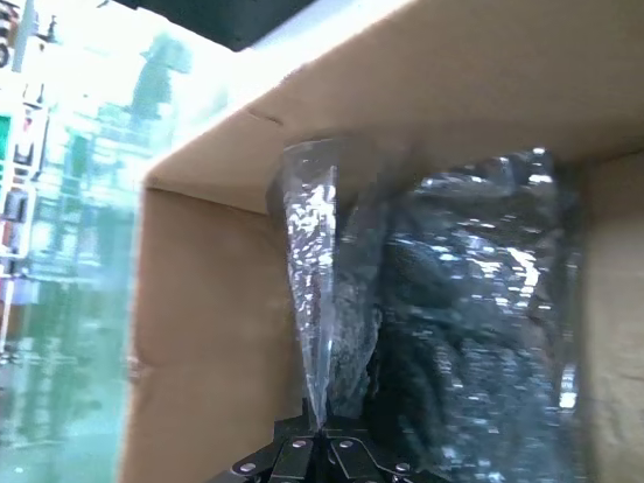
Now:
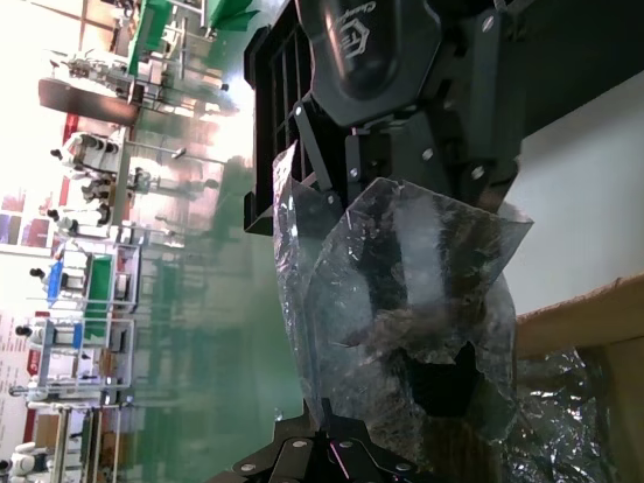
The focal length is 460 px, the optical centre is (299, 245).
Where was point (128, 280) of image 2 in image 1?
[32, 144]
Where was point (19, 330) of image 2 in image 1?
out of view
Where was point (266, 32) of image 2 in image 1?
out of view
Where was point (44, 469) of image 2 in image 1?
out of view
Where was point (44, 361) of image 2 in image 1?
out of view
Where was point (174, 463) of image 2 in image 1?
[64, 339]
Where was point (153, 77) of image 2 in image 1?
out of view
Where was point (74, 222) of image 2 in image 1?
out of view
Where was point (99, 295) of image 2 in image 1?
out of view
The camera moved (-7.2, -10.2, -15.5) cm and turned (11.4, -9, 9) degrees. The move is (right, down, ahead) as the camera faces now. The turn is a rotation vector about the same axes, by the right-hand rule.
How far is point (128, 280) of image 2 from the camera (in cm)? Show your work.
In image 1: (32, 144)
Lens distortion: small
With the camera's turn undone = (32, 144) rotated by (-11.4, 9, -9) degrees = (120, 274)
Shift in x = 120 − 128 = -8 px, too small to triangulate
Depth ≈ 593.2 cm
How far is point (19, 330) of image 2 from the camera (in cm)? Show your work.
In image 1: out of view, so can't triangulate
Depth ≈ 581.1 cm
